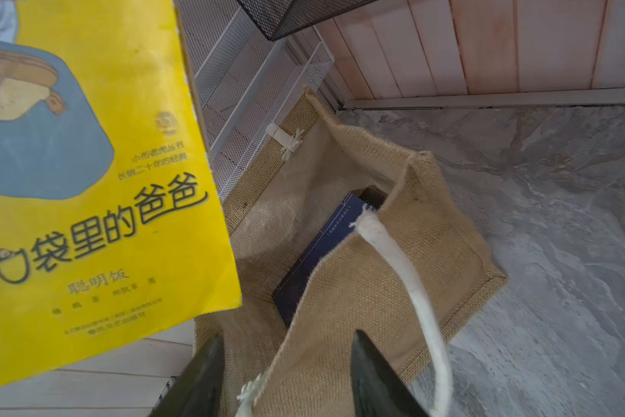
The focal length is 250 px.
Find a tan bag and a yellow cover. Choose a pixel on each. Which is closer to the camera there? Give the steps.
Tan bag: at (285, 199), depth ~ 30.2 cm
Yellow cover: at (85, 248), depth ~ 11.8 cm
Compare the depths: 11.8 < 30.2
Closer: yellow cover
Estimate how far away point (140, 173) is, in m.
0.119
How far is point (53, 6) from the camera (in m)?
0.104
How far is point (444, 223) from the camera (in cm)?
20.7
